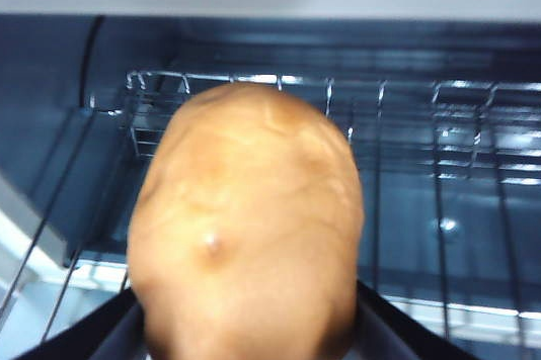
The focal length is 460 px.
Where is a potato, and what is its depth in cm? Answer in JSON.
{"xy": [247, 220], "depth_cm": 9.3}
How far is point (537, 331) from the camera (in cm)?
19.0
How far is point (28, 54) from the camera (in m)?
0.170
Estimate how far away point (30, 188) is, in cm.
17.7
